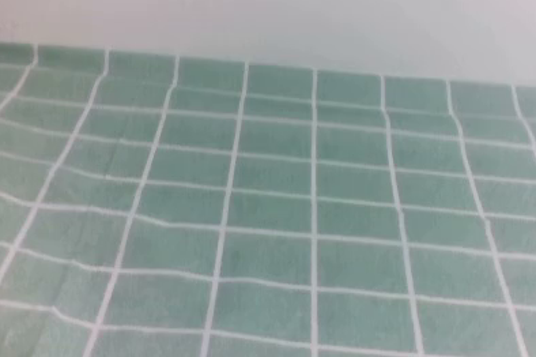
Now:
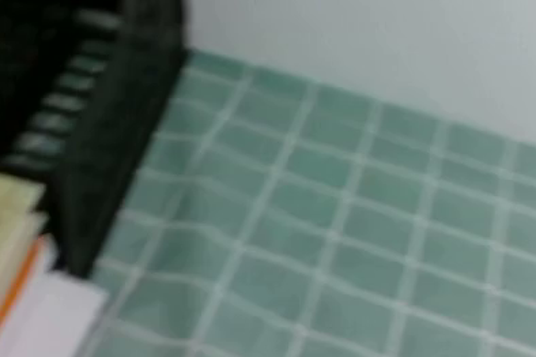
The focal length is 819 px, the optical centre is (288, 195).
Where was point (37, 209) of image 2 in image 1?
out of view
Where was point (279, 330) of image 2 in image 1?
[90, 273]
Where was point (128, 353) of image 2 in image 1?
out of view
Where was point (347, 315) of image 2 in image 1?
[167, 246]
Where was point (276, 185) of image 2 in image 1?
[75, 146]
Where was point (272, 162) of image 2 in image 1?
[69, 127]
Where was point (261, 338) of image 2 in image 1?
[69, 284]
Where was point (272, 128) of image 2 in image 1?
[66, 98]
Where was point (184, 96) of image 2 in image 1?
out of view
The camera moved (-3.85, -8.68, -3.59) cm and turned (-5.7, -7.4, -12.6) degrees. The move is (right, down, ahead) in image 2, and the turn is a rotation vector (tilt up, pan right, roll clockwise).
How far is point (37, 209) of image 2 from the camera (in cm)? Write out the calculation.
In image 1: out of view, so can't triangulate
Estimated depth ≈ 33.6 cm
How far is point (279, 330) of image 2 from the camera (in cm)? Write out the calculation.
In image 1: (90, 273)
Lens distortion: small
With the camera's turn undone = (90, 273) rotated by (5.7, 7.4, 12.6) degrees = (196, 159)
Shift in y = 159 − 330 = -171 px
Pixels from centre = 159 − 195 = -36 px
Depth = (focal length × move down − pixels from centre × move ahead) / shift = (819 × (-8.68) − (-36) × (-3.59)) / (-171) = (-7108.92 − 129.24) / (-171) = -7238.16 / (-171) = 42.3 cm
